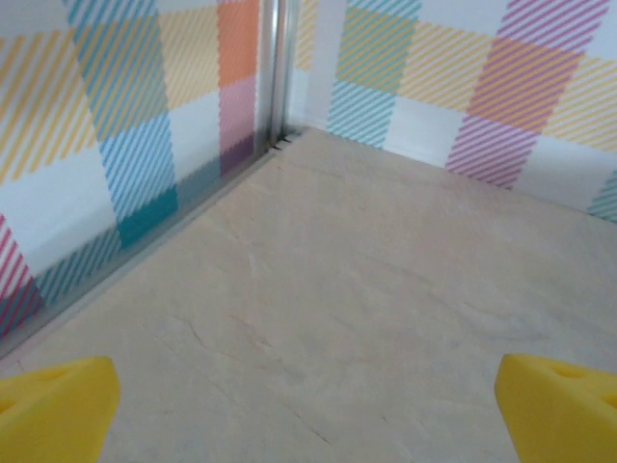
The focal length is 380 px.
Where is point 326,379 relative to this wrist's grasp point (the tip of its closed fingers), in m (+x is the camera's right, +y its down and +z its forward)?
(0.015, 0.062, 0.157)

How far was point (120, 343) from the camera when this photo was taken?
0.25m

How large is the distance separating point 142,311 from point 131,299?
0.048 feet

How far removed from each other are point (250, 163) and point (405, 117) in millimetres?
230

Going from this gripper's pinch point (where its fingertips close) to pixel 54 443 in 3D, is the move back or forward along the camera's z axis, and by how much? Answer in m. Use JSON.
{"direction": "back", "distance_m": 0.021}

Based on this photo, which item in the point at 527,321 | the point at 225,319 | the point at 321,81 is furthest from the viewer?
the point at 321,81

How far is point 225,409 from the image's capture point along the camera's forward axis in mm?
228

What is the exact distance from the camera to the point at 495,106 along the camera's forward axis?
452 mm

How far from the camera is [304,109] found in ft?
1.84

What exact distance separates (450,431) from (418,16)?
432 mm

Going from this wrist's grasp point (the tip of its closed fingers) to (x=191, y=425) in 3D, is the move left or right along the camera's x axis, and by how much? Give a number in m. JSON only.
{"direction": "left", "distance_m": 0.066}

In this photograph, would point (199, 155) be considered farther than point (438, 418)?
Yes

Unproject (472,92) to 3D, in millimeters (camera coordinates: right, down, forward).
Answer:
(205, -170, 454)

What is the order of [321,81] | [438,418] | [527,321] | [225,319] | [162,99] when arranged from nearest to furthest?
[438,418], [225,319], [527,321], [162,99], [321,81]

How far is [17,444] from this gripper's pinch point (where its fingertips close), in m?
0.06

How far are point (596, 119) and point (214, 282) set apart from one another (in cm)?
44.5

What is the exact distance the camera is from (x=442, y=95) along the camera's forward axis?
0.47 m

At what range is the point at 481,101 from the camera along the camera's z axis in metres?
0.46

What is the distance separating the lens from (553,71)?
0.41m

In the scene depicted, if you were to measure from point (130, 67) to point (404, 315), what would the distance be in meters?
0.31

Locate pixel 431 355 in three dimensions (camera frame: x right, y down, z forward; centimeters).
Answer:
(9.3, 8.9, 27.2)

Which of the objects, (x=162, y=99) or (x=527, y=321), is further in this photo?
(x=162, y=99)

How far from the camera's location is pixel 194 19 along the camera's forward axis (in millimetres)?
373

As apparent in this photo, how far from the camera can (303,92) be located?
1.795 ft

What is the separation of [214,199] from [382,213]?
7.07 inches

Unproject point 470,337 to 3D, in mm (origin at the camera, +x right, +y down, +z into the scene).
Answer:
(129, 80, 288)

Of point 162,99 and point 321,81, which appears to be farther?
point 321,81
